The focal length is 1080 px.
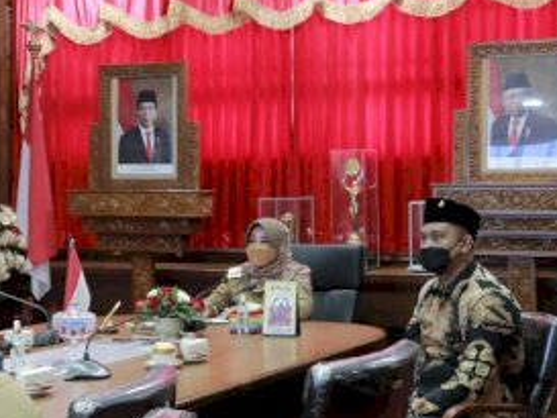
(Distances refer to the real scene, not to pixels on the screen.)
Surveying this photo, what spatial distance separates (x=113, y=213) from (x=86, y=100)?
3.06ft

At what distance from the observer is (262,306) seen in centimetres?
466

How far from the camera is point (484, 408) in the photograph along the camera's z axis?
3.40 meters

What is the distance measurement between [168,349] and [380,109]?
2789mm

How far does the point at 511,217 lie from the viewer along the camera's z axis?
17.4 ft

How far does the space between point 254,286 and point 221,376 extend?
1.77 m

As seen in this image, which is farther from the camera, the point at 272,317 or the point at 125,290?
the point at 125,290

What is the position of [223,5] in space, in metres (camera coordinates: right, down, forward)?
(-0.33, -1.23, 6.48)

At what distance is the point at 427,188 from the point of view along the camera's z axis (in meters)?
6.02

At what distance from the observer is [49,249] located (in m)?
6.81

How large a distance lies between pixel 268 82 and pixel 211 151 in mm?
561

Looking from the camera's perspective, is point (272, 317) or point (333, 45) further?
point (333, 45)

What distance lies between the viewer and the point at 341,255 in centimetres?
521

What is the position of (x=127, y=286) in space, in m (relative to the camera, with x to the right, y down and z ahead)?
(-0.92, 0.47, 6.58)

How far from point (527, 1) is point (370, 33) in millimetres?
897

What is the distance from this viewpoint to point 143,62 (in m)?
6.64

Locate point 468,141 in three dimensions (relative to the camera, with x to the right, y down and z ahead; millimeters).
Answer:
(955, -341, 5478)

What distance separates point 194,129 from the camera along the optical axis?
6.24 metres

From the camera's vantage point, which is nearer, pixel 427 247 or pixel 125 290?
pixel 427 247

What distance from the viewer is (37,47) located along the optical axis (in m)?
6.84

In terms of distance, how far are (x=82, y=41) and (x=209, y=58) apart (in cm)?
88
